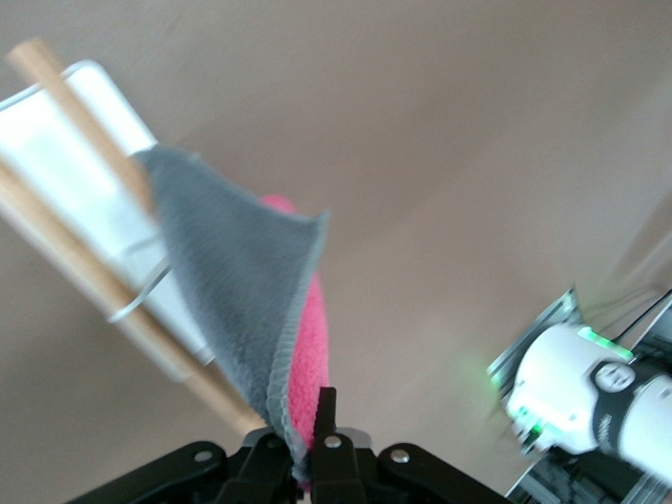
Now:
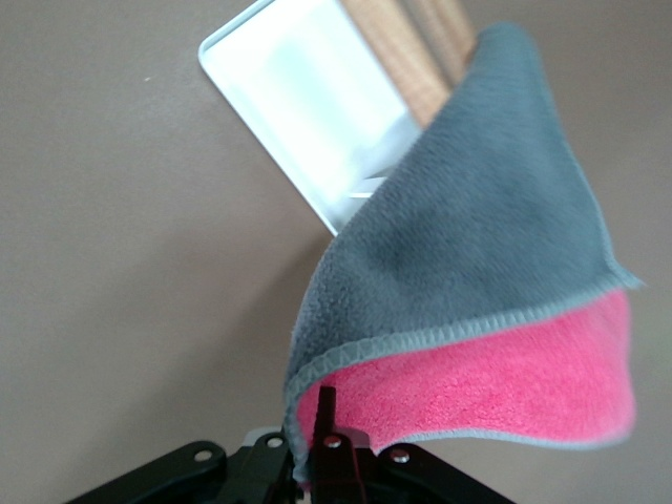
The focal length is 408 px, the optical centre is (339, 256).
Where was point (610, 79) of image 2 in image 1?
[346, 172]
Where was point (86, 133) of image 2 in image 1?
out of view
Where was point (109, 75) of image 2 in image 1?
out of view
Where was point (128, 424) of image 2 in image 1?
out of view
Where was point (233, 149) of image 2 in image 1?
out of view
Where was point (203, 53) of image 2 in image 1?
out of view
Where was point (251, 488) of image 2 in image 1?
on the gripper
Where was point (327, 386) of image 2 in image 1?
on the gripper
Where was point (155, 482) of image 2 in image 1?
on the gripper
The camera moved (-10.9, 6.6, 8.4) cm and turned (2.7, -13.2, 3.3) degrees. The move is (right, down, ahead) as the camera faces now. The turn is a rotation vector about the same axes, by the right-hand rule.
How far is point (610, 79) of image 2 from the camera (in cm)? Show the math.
In image 1: (346, 172)
Lens distortion: small
With the camera's turn undone = (346, 172) rotated by (-2.7, 13.2, -3.3) degrees = (437, 187)
Parallax in x = 437 − 610 = -173 px
Pixels from centre = 437 − 339 = 98 px
Depth = (focal length × move right − pixels from centre × move ahead) ÷ parallax = (408 × (-10.9) − 98 × 8.4) ÷ (-173) = (-4447.2 − 823.2) ÷ (-173) = -5270.4 ÷ (-173) = 30.5 cm
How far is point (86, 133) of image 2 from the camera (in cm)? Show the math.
In image 1: out of view, so can't triangulate
Depth by eye ≈ 21.3 cm
